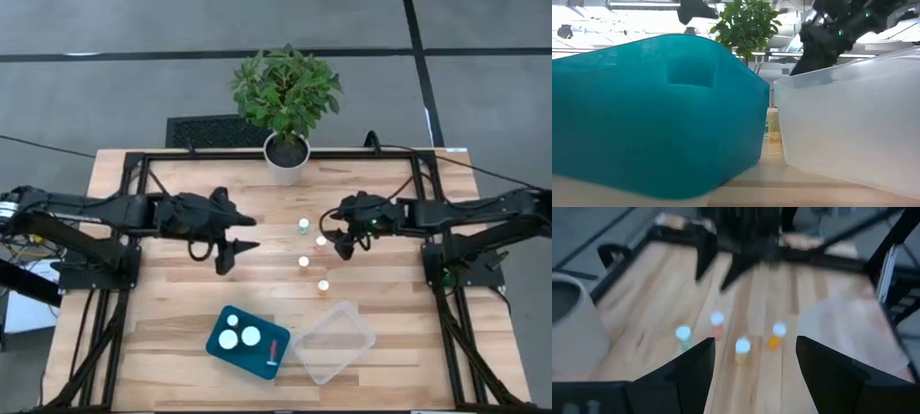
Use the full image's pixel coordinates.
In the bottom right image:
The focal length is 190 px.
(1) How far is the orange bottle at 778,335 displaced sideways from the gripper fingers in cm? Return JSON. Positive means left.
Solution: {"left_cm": -6.7}
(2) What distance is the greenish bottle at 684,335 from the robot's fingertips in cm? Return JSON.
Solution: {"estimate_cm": 25.3}
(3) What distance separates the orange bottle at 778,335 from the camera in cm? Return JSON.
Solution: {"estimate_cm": 35.9}
